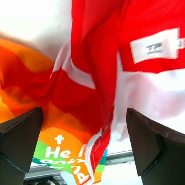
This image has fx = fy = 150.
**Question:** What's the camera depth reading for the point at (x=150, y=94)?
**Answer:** 21.8 centimetres

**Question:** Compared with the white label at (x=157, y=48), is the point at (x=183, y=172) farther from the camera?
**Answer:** no

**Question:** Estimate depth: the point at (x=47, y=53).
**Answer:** 16.8 centimetres

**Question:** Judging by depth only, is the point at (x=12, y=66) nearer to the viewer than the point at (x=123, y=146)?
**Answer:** yes

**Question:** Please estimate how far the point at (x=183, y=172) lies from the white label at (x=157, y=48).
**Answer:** 14.1 centimetres

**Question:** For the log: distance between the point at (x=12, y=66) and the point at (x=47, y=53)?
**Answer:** 4.0 centimetres

